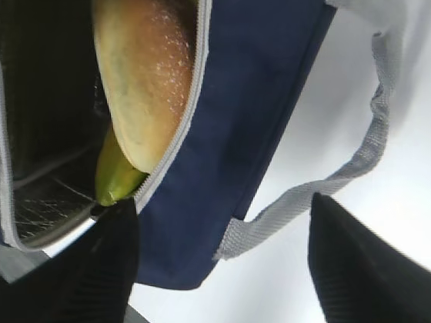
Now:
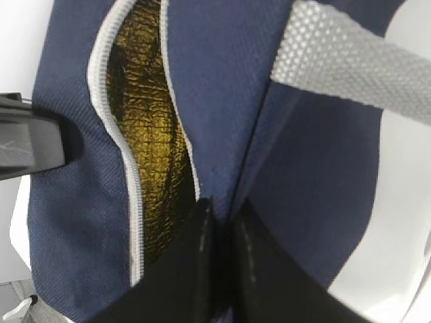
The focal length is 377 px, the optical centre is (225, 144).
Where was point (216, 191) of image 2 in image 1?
moved
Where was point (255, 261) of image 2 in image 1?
on the gripper
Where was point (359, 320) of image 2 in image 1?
on the gripper
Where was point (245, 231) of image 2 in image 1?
on the gripper
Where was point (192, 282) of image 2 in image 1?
on the gripper
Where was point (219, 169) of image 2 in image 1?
moved
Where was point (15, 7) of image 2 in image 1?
out of view
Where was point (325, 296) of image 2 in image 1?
on the gripper
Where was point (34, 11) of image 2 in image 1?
out of view
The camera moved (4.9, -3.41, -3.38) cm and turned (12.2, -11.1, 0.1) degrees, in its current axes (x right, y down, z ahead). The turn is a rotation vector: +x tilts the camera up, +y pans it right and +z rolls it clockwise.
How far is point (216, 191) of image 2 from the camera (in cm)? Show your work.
Same point in image 1: it moved, so can't triangulate
Depth ≈ 10.3 cm
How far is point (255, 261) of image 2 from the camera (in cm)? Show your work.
Same point in image 1: it moves with the camera, so can't triangulate
Depth ≈ 8.1 cm
